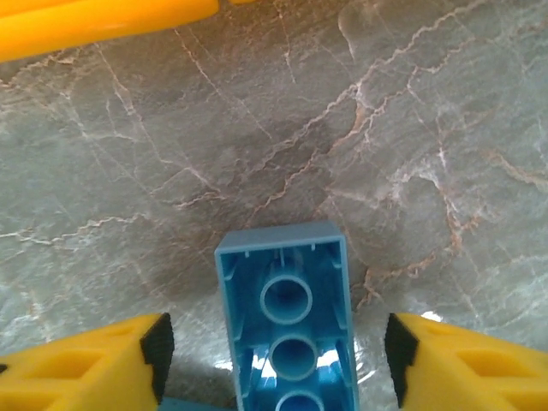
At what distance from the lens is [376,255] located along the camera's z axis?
105mm

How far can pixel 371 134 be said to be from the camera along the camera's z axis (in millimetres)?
100

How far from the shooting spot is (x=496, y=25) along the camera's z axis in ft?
0.314

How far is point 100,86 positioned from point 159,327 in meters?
0.072

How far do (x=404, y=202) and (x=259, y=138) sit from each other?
0.049 meters

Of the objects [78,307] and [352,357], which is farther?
[78,307]

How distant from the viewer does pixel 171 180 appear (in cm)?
10.3

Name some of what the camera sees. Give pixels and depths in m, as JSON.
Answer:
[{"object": "upturned blue brick", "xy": [287, 308], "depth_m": 0.090}]

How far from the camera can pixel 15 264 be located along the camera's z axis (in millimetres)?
107

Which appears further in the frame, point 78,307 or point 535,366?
point 78,307

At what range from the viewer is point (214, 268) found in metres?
0.106

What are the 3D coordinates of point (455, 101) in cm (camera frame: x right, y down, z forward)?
(5.3, -3.0, 9.9)

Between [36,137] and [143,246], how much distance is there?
0.046 metres

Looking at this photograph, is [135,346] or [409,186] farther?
[409,186]

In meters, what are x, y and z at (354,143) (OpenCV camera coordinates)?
(0.023, -0.018, 0.101)

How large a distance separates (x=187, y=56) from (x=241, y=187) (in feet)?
0.136

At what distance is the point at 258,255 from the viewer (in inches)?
3.84

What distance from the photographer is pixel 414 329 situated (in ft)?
0.270
